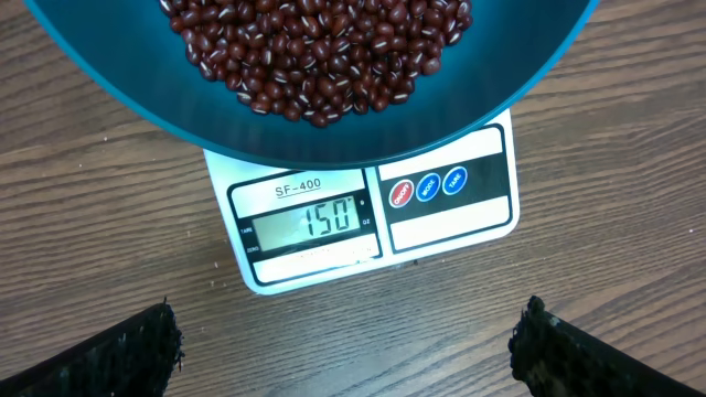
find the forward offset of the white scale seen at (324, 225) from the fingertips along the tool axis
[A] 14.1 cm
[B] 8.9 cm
[B] 8.9 cm
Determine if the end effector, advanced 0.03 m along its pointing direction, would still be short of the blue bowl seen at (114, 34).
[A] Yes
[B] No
[A] Yes
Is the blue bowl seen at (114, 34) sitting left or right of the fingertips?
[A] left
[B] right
[A] left
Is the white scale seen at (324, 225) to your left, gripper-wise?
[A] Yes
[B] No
[A] Yes
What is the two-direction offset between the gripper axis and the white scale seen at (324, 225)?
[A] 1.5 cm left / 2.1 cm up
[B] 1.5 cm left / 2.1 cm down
[B] 1.5 cm left / 2.1 cm down
